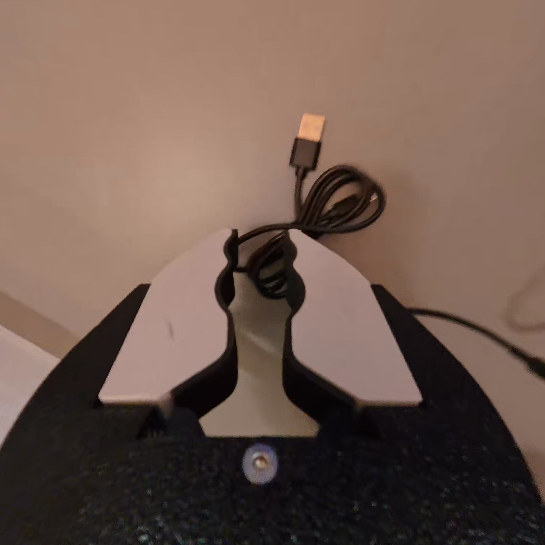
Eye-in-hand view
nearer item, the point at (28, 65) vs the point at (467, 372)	the point at (467, 372)
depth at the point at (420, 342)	3.0 inches
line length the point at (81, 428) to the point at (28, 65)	7.7 inches
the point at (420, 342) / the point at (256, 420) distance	6.3 inches
